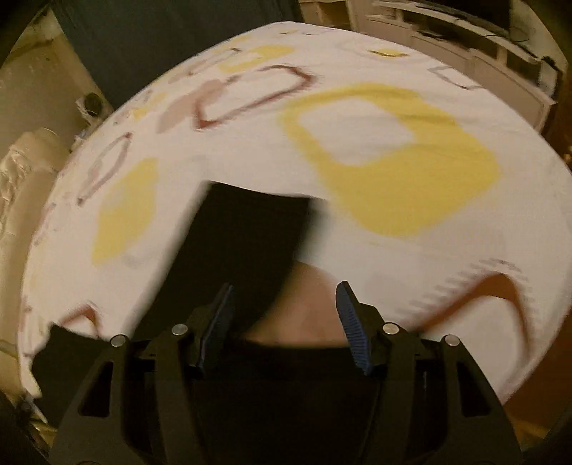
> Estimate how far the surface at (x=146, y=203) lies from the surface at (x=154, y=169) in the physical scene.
approx. 79 mm
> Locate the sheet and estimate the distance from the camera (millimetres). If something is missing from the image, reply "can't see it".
(x=375, y=142), 209 mm
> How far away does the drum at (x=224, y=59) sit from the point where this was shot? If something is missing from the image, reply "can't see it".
can't see it
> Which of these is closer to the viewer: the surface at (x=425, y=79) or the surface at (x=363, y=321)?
the surface at (x=363, y=321)
